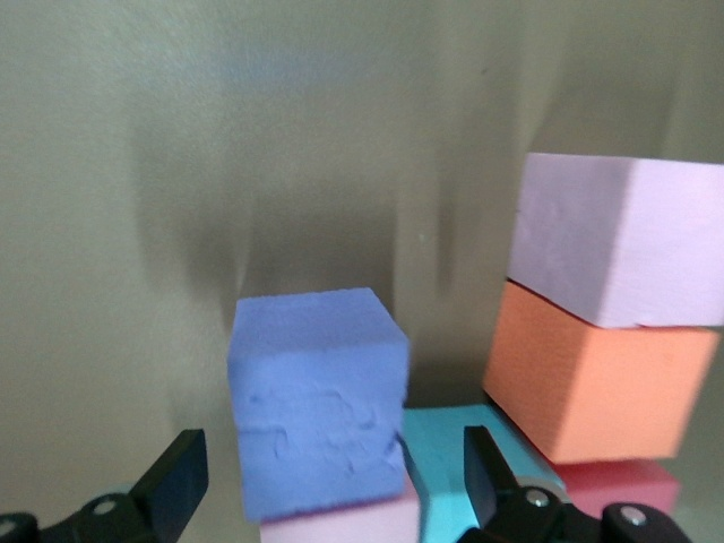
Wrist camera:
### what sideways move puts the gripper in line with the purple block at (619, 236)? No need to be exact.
Just about 10cm to the right.

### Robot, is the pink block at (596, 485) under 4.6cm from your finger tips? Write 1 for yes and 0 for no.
0

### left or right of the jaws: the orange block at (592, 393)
It's right for the orange block at (592, 393).

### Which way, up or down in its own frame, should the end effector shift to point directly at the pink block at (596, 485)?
Move the gripper down.

